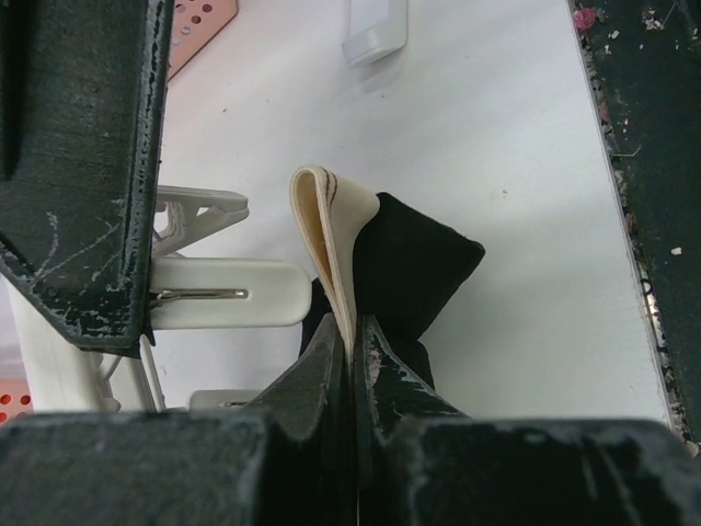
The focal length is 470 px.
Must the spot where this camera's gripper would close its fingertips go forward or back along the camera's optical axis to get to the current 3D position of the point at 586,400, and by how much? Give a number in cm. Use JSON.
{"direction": "forward", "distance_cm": 2.9}

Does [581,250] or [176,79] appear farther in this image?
[176,79]

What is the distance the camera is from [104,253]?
87mm

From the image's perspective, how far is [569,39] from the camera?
220 millimetres

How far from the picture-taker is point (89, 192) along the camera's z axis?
85 mm

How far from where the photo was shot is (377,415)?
2.85 inches

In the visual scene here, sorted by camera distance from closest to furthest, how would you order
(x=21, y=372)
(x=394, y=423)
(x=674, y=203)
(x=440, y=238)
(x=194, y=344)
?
1. (x=394, y=423)
2. (x=440, y=238)
3. (x=674, y=203)
4. (x=194, y=344)
5. (x=21, y=372)

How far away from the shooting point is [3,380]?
1.347 ft

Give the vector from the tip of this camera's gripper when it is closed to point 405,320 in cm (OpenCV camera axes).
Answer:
(1.9, 0.1, 1.8)

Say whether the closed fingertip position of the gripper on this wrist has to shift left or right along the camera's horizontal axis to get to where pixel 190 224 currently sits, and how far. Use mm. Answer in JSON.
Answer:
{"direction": "left", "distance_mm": 63}

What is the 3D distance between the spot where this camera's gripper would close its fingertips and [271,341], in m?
0.149

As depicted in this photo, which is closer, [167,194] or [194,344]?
[167,194]

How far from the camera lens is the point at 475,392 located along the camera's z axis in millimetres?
204

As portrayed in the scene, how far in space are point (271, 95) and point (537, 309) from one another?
0.827 feet

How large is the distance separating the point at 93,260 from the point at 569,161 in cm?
19.1

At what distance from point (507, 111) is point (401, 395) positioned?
0.188m

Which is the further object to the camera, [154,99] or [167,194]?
[167,194]

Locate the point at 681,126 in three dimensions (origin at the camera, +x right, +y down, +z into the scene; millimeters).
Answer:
(140, -58, 196)

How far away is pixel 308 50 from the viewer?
33.9 cm

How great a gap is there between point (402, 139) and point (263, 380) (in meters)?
0.162

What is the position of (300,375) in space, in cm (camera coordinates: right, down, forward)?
(-1.0, 2.2, 9.3)

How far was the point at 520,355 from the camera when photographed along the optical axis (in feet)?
0.645

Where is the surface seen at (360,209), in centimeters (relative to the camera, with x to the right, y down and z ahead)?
(0.3, -1.5, 13.8)

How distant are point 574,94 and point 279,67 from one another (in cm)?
22.2

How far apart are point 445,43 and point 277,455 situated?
10.70 inches

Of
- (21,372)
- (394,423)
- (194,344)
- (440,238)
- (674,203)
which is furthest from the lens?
(21,372)

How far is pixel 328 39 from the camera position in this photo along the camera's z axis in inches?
12.90
